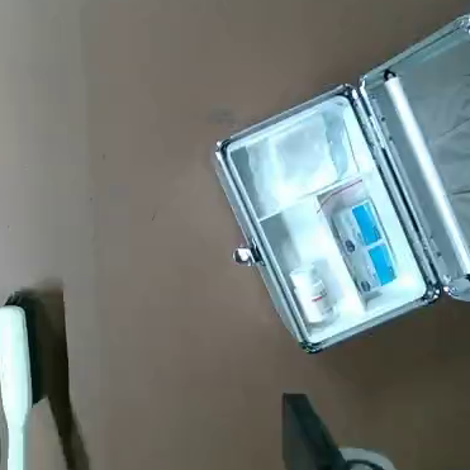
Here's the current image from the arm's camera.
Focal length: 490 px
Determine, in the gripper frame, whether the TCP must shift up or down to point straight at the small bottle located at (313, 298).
down

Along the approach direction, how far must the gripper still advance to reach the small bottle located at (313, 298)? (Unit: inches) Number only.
14.6

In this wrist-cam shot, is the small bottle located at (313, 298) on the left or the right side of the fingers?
right

